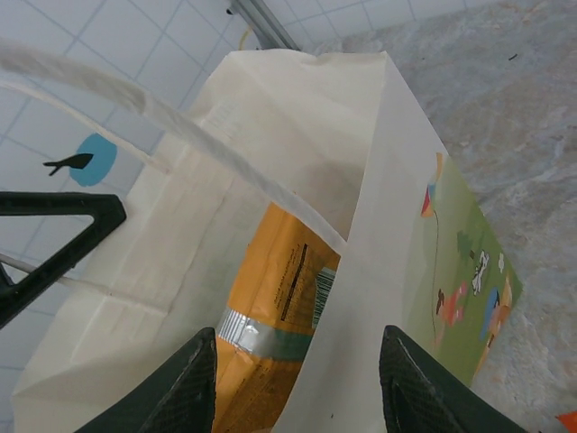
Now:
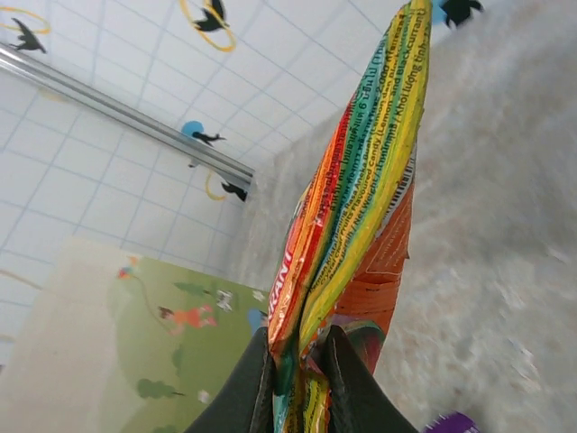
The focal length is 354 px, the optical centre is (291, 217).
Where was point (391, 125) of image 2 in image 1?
moved
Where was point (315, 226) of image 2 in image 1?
moved
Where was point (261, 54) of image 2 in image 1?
out of view
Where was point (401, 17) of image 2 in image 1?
moved
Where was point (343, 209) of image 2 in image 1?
moved
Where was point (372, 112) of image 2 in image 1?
moved
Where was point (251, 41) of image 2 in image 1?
out of view
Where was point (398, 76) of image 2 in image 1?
moved
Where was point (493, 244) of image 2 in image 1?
out of view
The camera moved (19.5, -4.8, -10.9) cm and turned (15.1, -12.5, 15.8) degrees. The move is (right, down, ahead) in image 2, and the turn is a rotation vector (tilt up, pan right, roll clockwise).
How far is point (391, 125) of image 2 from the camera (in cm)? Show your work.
Same point in image 1: it moved, so can't triangulate
Depth by eye: about 7.2 cm
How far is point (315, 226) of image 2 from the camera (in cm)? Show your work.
Same point in image 1: it moved, so can't triangulate
Depth by eye: about 7.6 cm
